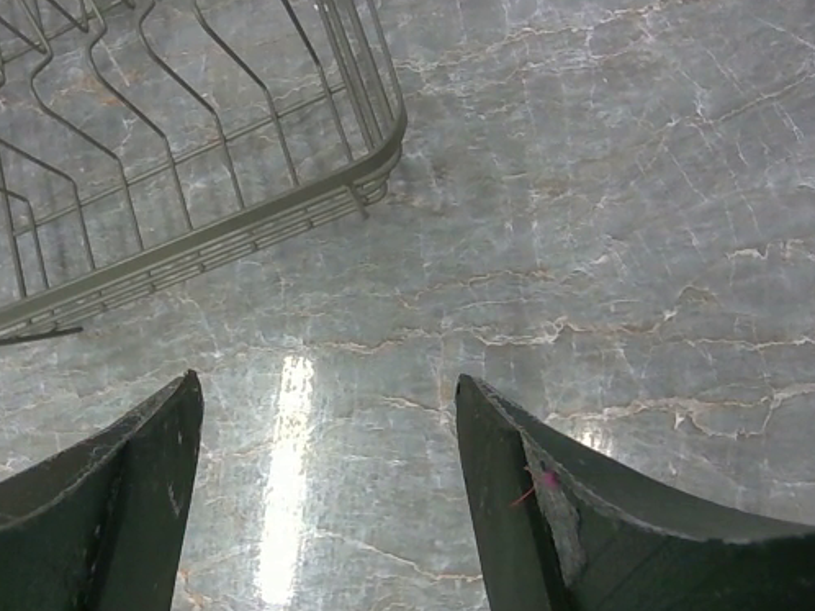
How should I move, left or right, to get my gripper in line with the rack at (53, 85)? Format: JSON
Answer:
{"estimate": "left"}
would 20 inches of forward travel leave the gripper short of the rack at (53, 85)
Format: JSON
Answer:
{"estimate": false}
